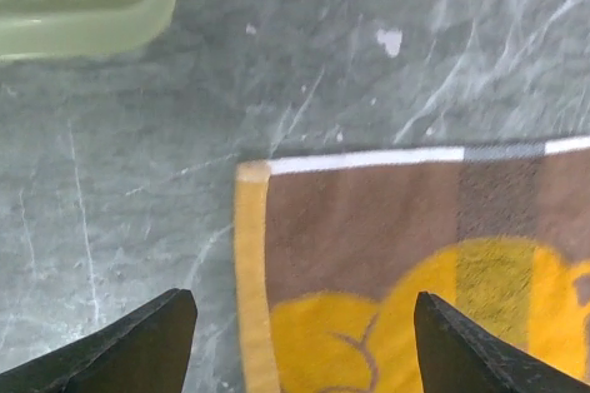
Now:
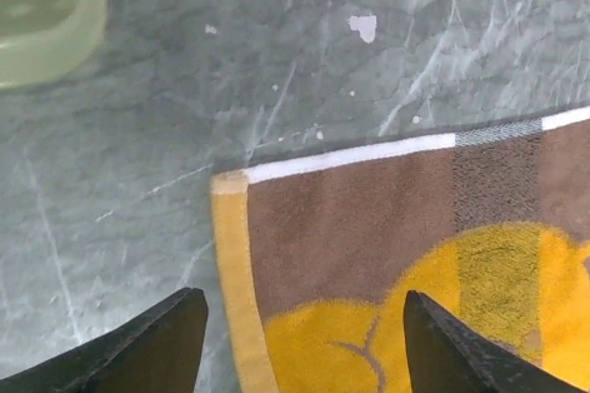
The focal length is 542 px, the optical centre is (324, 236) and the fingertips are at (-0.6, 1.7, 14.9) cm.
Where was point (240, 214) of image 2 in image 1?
[260, 202]
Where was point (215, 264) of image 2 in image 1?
[231, 247]
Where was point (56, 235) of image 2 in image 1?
[87, 205]
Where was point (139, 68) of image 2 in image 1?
[182, 58]
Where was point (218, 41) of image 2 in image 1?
[256, 41]
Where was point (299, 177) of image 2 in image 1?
[317, 173]
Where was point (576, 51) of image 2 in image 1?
[582, 84]
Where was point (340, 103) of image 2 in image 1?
[361, 109]
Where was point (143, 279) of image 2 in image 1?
[162, 255]
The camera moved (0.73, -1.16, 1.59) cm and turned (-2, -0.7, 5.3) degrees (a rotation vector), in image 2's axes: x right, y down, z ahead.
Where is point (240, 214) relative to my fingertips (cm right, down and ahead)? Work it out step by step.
In image 1: (260, 202)
Lens distortion: small
Without the rotation = (260, 202) rotated by (2, 0.7, -5.3) degrees = (263, 189)
Disparity in y = 189 − 214 = -25 px
Pixels from centre = 189 − 236 = -47 px
Depth = (focal length × move down − pixels from centre × move ahead) / disparity = (542 × (-1.16) − (-47) × 1.59) / (-25) = (-628.72 − (-74.73)) / (-25) = -553.99 / (-25) = 22.2 cm
Right of the camera = (x − centre x) × depth / focal length = (240 − 324) × 22.2 / 542 = -3.4 cm
Down from the camera = (y − centre y) × depth / focal length = (214 − 236) × 22.2 / 542 = -0.9 cm
Offset = (right, down, depth) − fingertips = (-3.4, -0.9, 22.2) − (-0.6, 1.7, 14.9) = (-2.8, -2.6, 7.3) cm
If I closed now, would that point be between the fingertips? no
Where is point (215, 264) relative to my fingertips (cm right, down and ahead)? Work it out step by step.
In image 1: (231, 247)
Lens distortion: small
Without the rotation = (231, 247) rotated by (2, 0.7, -5.3) degrees = (238, 236)
Disparity in y = 236 − 264 = -28 px
Pixels from centre = 236 − 236 = 0 px
Depth = (focal length × move down − pixels from centre × move ahead) / disparity = (542 × (-1.16) − 0 × 1.59) / (-28) = (-628.72 − 0) / (-28) = -628.72 / (-28) = 22.5 cm
Right of the camera = (x − centre x) × depth / focal length = (215 − 324) × 22.5 / 542 = -4.5 cm
Down from the camera = (y − centre y) × depth / focal length = (264 − 236) × 22.5 / 542 = 1.2 cm
Offset = (right, down, depth) − fingertips = (-4.5, 1.2, 22.5) − (-0.6, 1.7, 14.9) = (-3.9, -0.5, 7.6) cm
If I closed now, would that point be between the fingertips? no
